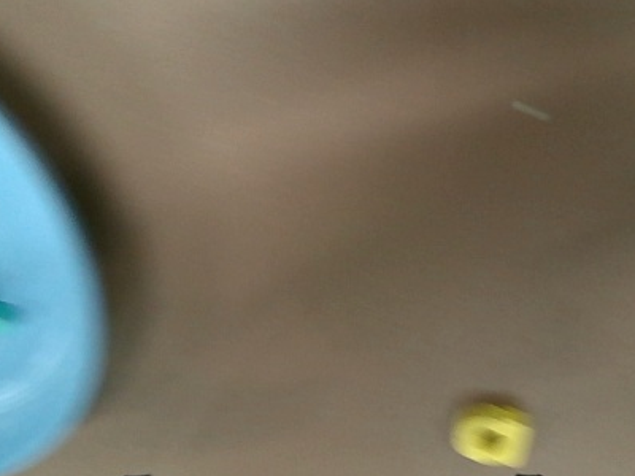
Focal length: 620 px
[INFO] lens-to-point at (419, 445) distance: 251 mm
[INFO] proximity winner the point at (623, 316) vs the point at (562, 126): the point at (562, 126)
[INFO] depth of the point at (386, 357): 232 mm
